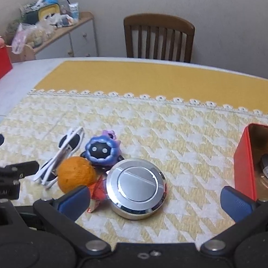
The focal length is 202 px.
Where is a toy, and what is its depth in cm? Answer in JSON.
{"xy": [103, 151], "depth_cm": 25.9}
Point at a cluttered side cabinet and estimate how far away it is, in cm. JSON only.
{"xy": [61, 31], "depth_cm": 79.2}
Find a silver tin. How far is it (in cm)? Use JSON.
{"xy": [136, 188], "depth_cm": 23.0}
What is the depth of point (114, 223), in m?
0.230
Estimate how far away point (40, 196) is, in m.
0.250
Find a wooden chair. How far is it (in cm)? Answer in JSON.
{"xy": [159, 21], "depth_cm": 94.8}
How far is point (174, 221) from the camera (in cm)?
23.4
